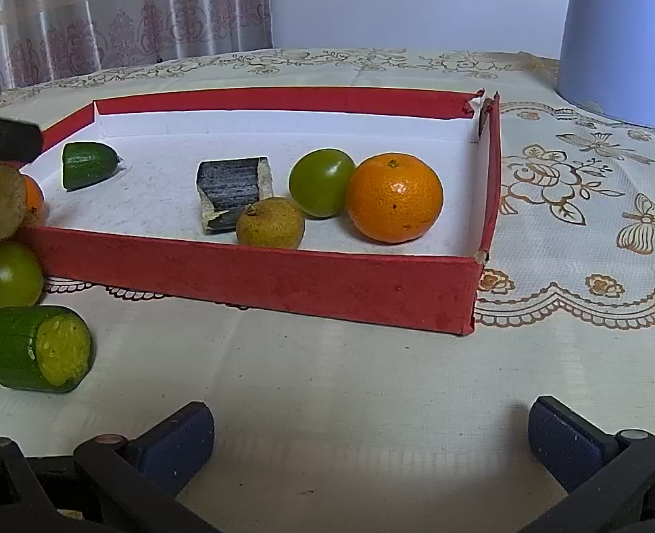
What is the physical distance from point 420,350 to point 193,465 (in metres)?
0.094

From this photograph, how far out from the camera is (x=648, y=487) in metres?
0.066

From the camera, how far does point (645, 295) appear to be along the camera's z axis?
192mm

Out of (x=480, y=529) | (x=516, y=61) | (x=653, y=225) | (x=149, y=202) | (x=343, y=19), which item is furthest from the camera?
(x=343, y=19)

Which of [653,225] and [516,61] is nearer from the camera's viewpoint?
[653,225]

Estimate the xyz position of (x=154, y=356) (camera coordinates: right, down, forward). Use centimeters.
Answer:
(-6.7, 3.4, 18.5)

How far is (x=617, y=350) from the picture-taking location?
0.552 ft

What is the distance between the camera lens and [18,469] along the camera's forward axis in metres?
0.071

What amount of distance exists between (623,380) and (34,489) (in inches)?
7.01

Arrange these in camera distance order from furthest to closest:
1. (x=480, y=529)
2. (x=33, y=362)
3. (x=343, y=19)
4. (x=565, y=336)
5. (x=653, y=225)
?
(x=343, y=19) → (x=653, y=225) → (x=565, y=336) → (x=33, y=362) → (x=480, y=529)

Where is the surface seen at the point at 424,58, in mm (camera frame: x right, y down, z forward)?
(111, -250, 562)

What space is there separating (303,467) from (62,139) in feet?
1.083

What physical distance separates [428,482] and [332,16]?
4.079 feet

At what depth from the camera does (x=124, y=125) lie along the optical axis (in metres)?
0.381

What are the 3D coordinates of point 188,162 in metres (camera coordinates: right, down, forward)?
(-0.093, -0.069, 0.324)

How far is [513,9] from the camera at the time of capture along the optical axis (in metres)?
0.927

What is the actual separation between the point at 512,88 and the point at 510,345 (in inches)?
14.12

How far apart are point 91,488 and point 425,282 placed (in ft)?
0.413

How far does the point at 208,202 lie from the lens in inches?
9.15

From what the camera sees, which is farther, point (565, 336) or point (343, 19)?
point (343, 19)

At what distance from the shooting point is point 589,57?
387mm

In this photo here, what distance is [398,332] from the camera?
0.614 ft

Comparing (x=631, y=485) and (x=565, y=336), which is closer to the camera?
(x=631, y=485)
